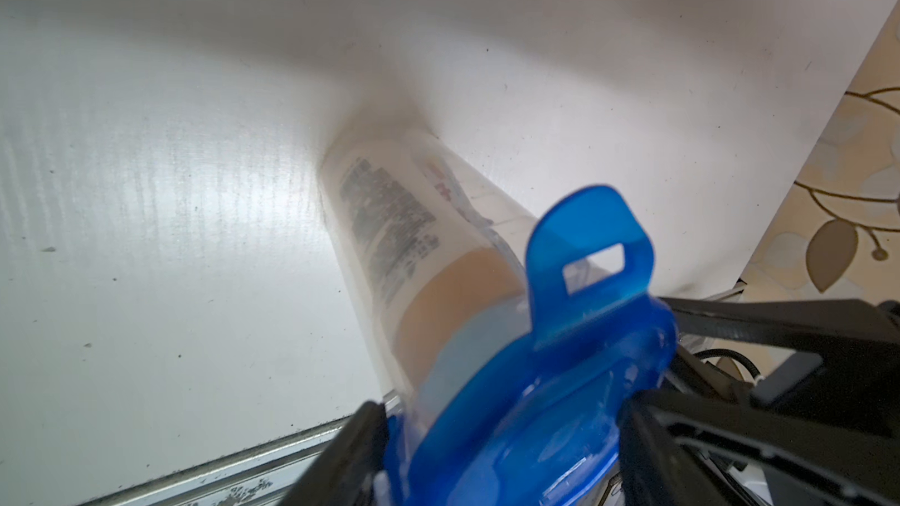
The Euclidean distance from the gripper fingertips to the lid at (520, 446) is 0.7 in.
